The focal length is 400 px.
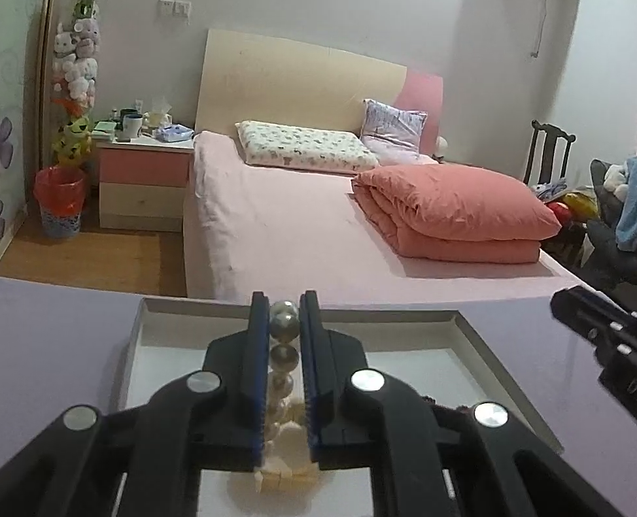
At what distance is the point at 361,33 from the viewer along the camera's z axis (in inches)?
79.83

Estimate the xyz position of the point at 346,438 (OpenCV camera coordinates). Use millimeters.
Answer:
(6, 34, 70)

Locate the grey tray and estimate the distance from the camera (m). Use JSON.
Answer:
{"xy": [474, 349], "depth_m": 0.389}

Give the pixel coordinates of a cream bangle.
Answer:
(278, 480)

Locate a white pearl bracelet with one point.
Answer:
(284,355)

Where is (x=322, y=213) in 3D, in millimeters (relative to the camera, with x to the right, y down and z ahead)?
(16, -163, 1447)

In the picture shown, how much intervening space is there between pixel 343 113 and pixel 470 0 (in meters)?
1.222

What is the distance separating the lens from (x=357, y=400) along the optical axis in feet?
0.248

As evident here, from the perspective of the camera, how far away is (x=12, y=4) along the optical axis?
3.327 feet

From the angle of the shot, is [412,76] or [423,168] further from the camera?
[412,76]

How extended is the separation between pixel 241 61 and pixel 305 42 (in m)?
0.381

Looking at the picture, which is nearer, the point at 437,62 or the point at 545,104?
the point at 437,62

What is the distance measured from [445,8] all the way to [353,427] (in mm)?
2688

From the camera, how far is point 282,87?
199.6cm

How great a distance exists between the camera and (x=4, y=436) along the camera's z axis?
0.638 ft

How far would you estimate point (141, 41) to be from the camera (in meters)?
1.688

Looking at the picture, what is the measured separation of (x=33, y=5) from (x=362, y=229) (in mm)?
1805

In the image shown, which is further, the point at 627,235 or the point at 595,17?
the point at 595,17

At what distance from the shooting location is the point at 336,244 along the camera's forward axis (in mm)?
1269

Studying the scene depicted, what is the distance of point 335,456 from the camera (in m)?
0.070
